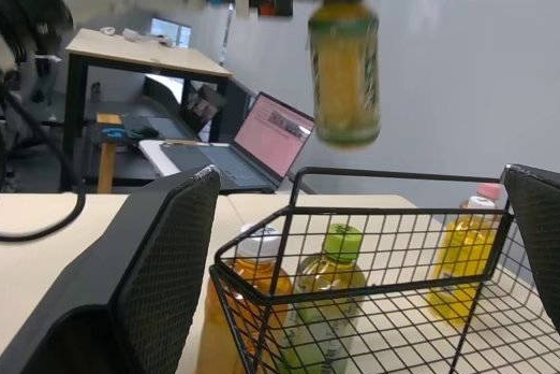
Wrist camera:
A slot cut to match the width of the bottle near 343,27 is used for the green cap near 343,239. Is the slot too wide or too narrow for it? too wide
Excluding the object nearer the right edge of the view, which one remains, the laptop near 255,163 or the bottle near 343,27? the laptop
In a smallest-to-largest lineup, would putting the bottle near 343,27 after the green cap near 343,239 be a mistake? no
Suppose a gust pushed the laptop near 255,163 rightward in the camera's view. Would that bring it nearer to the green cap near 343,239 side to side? yes
